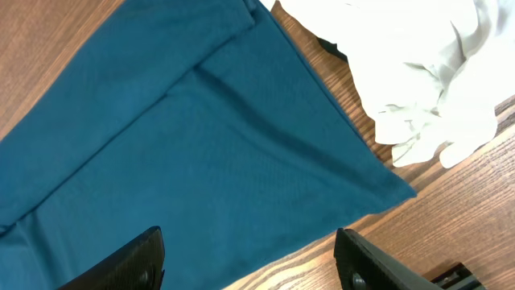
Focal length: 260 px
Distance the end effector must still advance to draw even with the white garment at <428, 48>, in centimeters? 16.8 centimetres
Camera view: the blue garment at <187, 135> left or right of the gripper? left
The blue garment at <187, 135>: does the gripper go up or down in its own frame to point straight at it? down
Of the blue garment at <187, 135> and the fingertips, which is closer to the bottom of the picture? the fingertips
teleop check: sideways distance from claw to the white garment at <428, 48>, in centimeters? right: 14.9 centimetres
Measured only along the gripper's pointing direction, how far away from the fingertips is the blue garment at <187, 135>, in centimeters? 21.9 centimetres
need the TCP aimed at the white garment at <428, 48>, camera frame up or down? up
